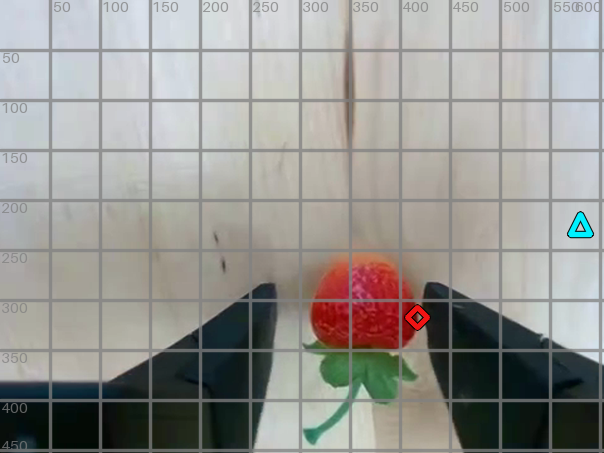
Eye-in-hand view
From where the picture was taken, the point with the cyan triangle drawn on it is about 12.2 centimeters away.
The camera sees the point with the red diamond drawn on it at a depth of 11.0 centimeters.
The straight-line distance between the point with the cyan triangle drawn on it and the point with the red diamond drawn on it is 6.0 centimeters.
